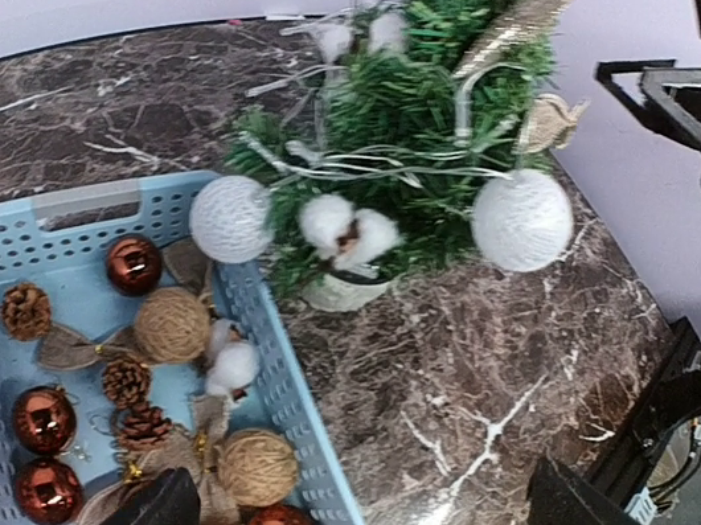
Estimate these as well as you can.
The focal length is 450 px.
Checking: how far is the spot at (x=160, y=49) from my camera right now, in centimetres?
47.4 cm.
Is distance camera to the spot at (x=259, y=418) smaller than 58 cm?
Yes.
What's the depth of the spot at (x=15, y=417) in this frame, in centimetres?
22.6 cm.
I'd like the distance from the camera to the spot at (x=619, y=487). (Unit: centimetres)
41.1 cm.
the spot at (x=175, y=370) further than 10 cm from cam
Yes.
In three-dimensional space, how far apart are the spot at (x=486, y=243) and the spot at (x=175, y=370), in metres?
0.239 m.
